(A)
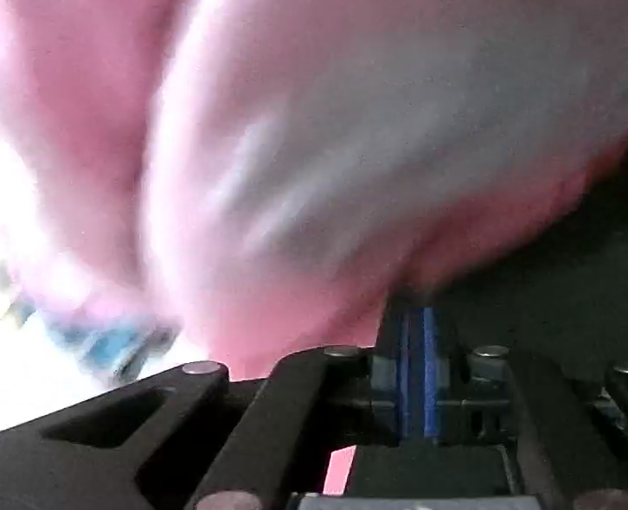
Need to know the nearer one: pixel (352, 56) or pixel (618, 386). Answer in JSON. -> {"value": "pixel (618, 386)"}
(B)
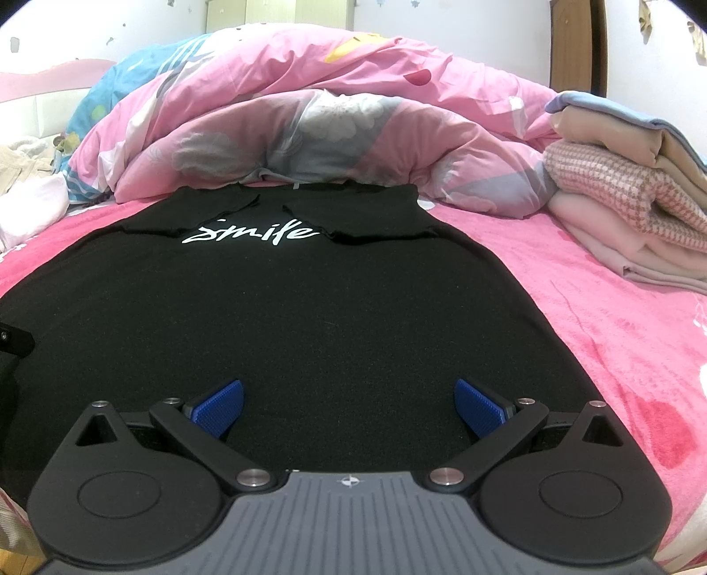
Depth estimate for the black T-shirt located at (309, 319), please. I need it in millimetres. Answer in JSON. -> {"value_mm": 196}
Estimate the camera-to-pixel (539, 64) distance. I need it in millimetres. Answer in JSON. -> {"value_mm": 1774}
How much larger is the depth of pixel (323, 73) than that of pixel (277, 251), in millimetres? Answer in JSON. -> {"value_mm": 172}
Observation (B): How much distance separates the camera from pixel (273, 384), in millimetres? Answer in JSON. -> {"value_mm": 150}
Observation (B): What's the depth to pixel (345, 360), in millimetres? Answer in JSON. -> {"value_mm": 166}
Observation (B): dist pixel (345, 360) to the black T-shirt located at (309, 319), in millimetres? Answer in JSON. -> {"value_mm": 42}
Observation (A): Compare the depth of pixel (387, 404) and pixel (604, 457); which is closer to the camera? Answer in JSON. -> {"value": "pixel (604, 457)"}
